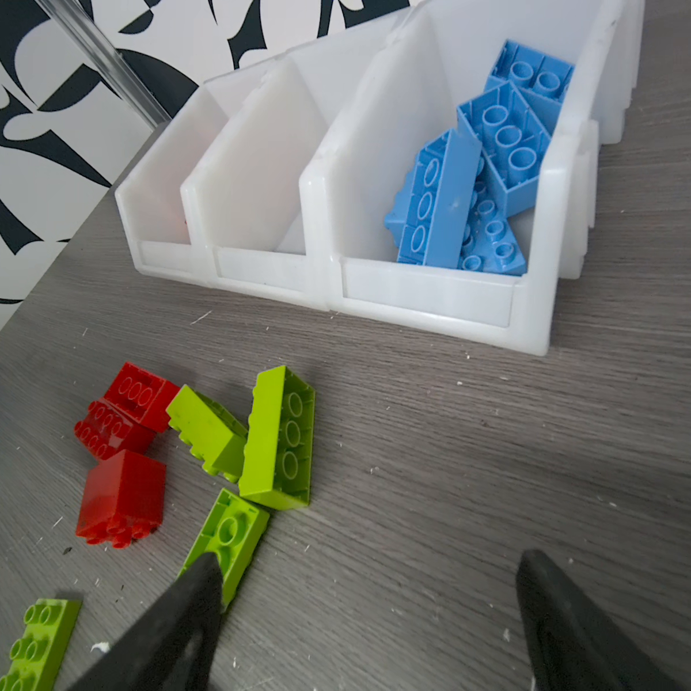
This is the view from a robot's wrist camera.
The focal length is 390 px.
Claim one: the green brick at [237, 521] sits left of the blue brick at [529, 68]. Claim two: the green brick at [237, 521] sits right of the blue brick at [529, 68]. Which claim is true, the second claim or the first claim? Answer in JSON.
Answer: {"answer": "the first claim"}
After trading the spots of the blue brick at [529, 68] and the lime green lego at [37, 653], which way would the blue brick at [529, 68] have moved in the picture, right or left? Answer in JSON.
Answer: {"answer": "left"}
If the lime green lego at [37, 653] stays put and the green brick at [237, 521] is nudged so they touch, which way is the green brick at [237, 521] nudged, left or right, as the camera sees it? Answer in JSON.
Answer: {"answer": "left"}
Which of the lime green lego at [37, 653] or the blue brick at [529, 68] has the larger y coordinate if y increases downward in the image? Answer in JSON.
Answer: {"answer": "the lime green lego"}
